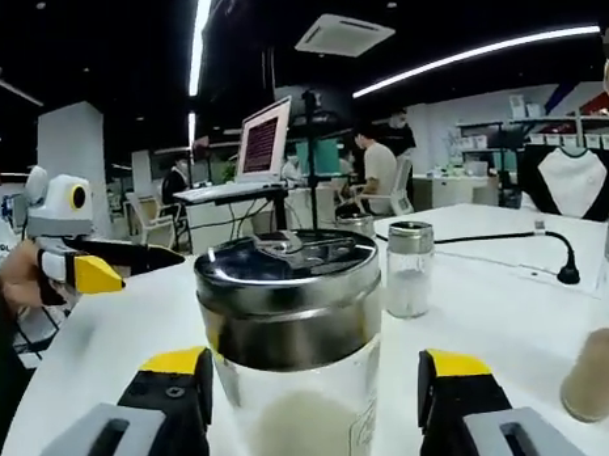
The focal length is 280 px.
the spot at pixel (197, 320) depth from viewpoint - 27 centimetres.
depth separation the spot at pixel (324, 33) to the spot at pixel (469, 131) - 208 centimetres.
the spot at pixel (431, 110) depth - 520 centimetres.
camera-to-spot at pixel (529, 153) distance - 81 centimetres.
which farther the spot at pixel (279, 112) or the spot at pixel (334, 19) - The spot at pixel (334, 19).
